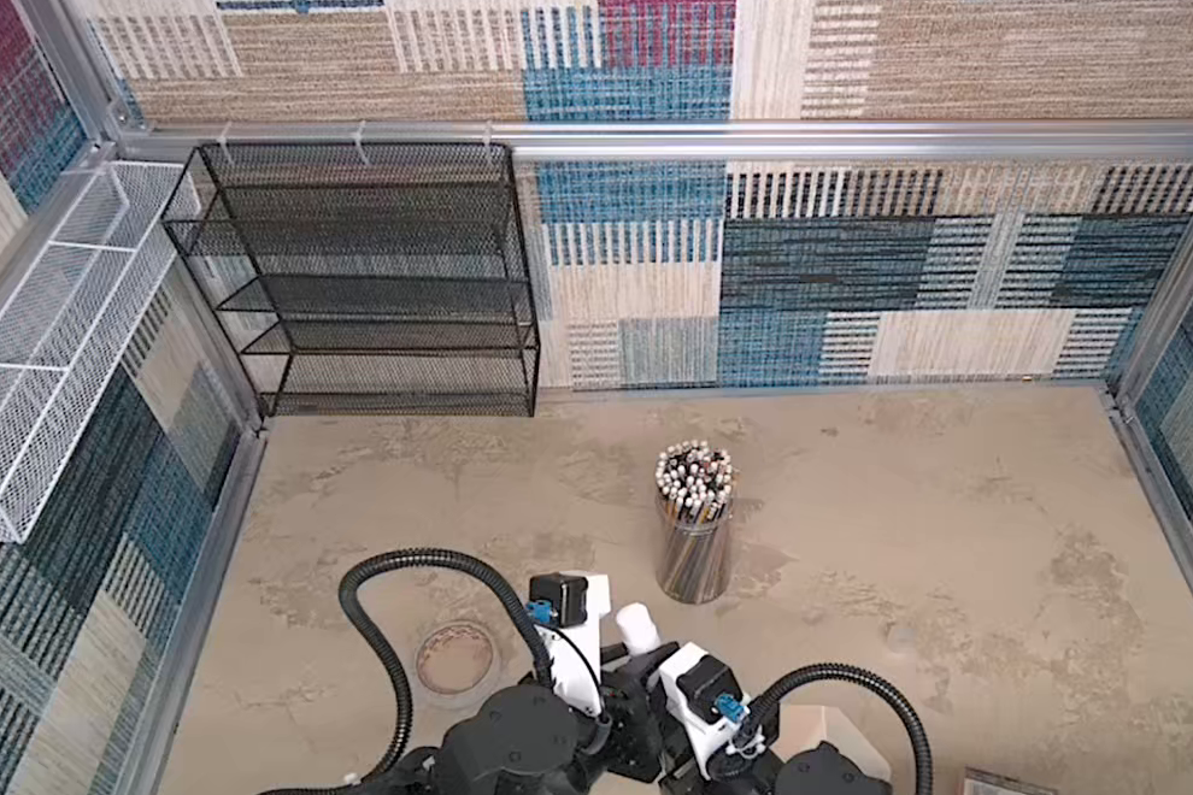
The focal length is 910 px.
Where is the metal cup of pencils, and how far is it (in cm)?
(693, 478), 89.2 cm
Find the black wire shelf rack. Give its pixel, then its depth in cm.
(346, 280), 111.5 cm
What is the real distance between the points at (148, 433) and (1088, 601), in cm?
107.5
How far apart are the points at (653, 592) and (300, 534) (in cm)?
43.3
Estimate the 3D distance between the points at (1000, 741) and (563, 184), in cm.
75.7
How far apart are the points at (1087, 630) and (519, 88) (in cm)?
83.4
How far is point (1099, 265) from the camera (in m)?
1.119
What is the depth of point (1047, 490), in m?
1.121
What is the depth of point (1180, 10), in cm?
87.9
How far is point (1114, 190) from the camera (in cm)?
104.1
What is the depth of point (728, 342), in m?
1.211
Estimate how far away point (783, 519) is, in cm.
111.4
